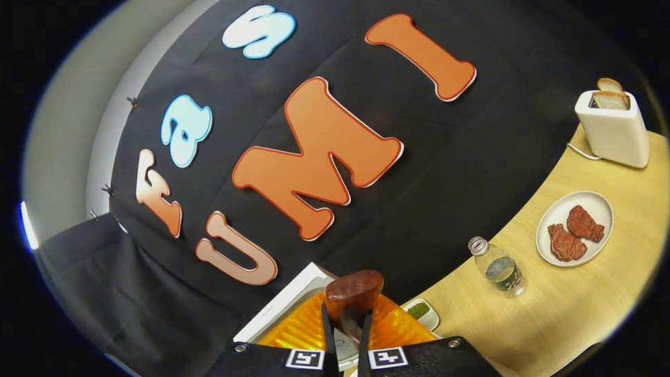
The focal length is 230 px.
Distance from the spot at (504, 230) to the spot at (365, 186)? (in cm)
43.3 centimetres
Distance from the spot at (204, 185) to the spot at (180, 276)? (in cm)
46.4 centimetres
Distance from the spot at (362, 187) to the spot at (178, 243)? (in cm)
75.0 centimetres
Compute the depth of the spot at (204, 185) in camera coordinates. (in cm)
59.6 centimetres
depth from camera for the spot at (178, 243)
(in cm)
68.2 centimetres
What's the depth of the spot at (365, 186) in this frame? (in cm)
52.1 centimetres
